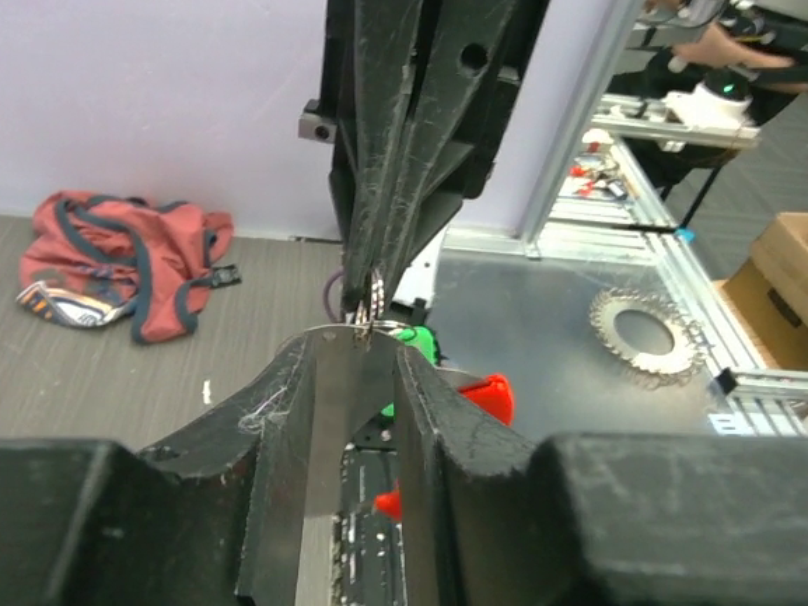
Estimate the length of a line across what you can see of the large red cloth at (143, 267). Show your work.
Physical span ~ 23.5 cm
Endpoints: (34, 243), (216, 284)
Apparent span = sqrt((216 - 34)**2 + (284 - 243)**2) = 187 px
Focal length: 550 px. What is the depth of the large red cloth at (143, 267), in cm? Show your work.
Depth = focal length * physical span / apparent span = 550 * 23.5 / 187 = 69.1 cm
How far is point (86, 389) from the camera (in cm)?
61.4
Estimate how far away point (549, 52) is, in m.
0.70
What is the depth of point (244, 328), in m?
0.70
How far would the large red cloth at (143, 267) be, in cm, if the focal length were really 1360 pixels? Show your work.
Depth = focal length * physical span / apparent span = 1360 * 23.5 / 187 = 170.9 cm
